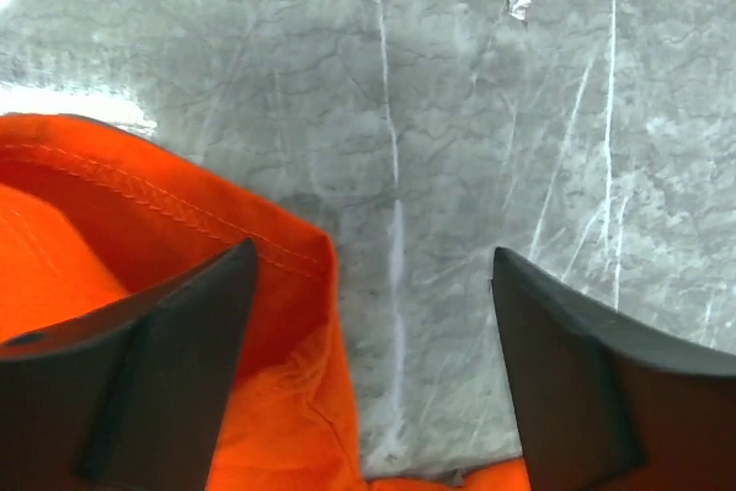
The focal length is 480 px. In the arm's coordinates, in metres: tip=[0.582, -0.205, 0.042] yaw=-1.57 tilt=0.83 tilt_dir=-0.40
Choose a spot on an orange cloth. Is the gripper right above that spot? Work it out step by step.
Orange cloth: at (107, 214)
Where the gripper would land: (352, 242)
Gap right in the image ≈ -0.074 m
Gap up in the image ≈ 0.014 m
Image right, in the arm's axes = (cos(yaw), sin(yaw)) = (cos(-1.57), sin(-1.57)) = (0.001, -1.000)
Image up, in the arm's axes = (-sin(yaw), cos(yaw)) = (1.000, 0.001)
Move = gap right · image right + gap up · image up = -0.074 · (0.001, -1.000) + 0.014 · (1.000, 0.001) = (0.014, 0.074) m
Goal = tip + move = (0.582, -0.205) + (0.014, 0.074) = (0.596, -0.131) m
Length of the move = √(0.014² + 0.074²) = 0.075 m
Lined up (within 0.02 m)? 0.075 ≥ 0.02, so no
